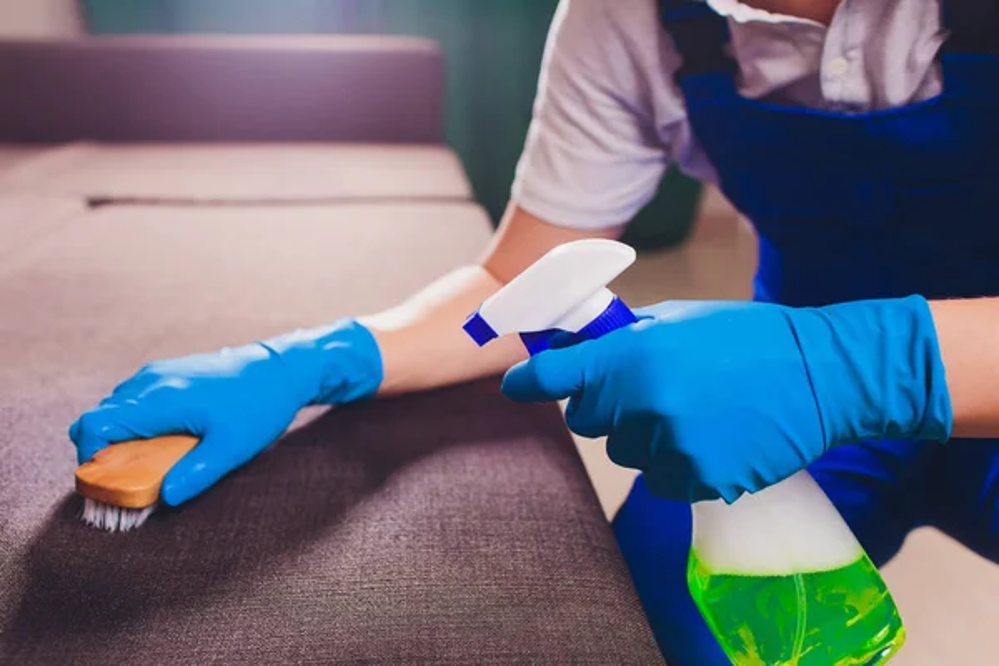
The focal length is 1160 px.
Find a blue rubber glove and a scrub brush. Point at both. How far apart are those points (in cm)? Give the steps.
Blue rubber glove: pixel (746, 390), depth ≈ 64.7 cm
Scrub brush: pixel (127, 480), depth ≈ 67.3 cm
Gap in the image plane ≈ 35.8 cm
Depth gap = 67.3 − 64.7 = 2.6 cm
Distance = √(gap in the image plane² + depth gap²) = √(35.8² + 2.6²) = 35.9 cm
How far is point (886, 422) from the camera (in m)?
0.656
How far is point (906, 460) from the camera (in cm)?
88.2
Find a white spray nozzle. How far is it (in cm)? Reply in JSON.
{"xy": [558, 295], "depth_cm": 60.7}
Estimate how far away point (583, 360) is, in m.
0.645
